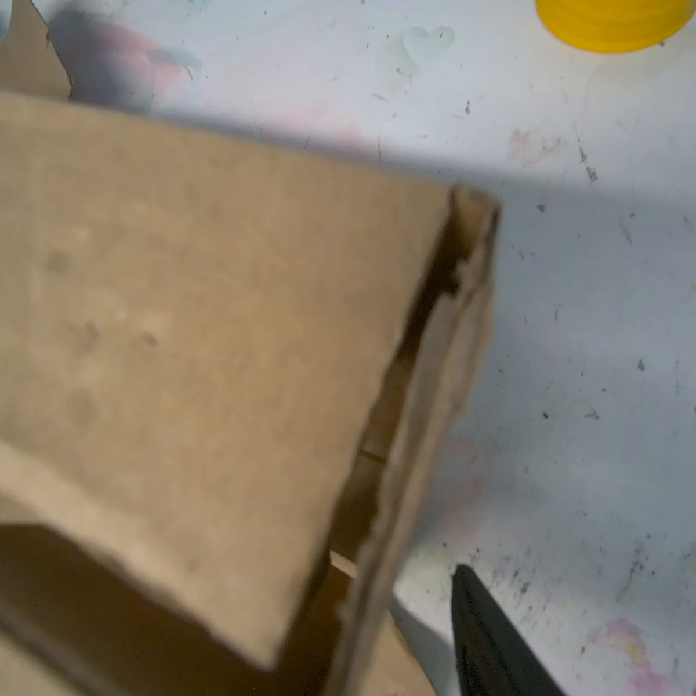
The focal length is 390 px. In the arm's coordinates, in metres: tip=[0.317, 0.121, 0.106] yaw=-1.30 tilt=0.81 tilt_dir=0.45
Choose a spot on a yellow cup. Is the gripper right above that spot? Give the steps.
Yellow cup: at (594, 25)
Going straight down, the gripper lands at: (387, 549)
Error right in the image ≈ 0.128 m
Error up in the image ≈ 0.261 m
Image right, in the arm's axes = (cos(yaw), sin(yaw)) = (cos(-1.30), sin(-1.30)) = (0.267, -0.964)
Image up, in the arm's axes = (-sin(yaw), cos(yaw)) = (0.964, 0.267)
Move = error right × image right + error up × image up = 0.128 × (0.267, -0.964) + 0.261 × (0.964, 0.267) = (0.286, -0.054) m
Target = tip + move = (0.317, 0.121) + (0.286, -0.054) = (0.603, 0.067) m
Length of the move = √(0.286² + (-0.054)²) = 0.291 m
Lined up (within 0.02 m)? 0.291 ≥ 0.02, so no
